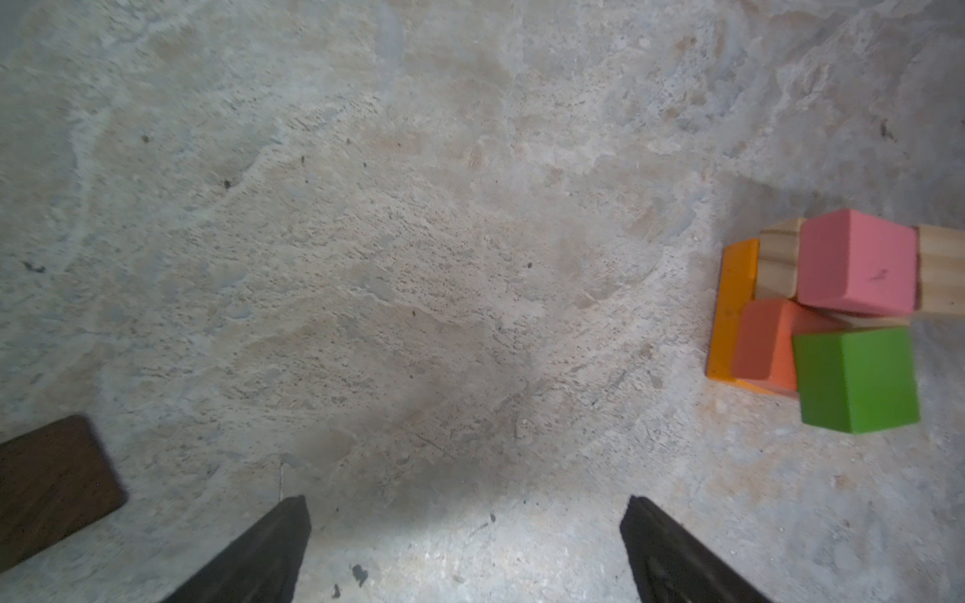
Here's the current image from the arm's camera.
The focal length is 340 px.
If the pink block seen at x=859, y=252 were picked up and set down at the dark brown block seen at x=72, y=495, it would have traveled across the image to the left.
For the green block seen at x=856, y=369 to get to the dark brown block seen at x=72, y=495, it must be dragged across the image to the left.
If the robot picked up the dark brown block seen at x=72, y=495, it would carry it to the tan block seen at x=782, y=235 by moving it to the right in the frame.
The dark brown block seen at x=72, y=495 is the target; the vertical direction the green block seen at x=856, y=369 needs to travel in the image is down.
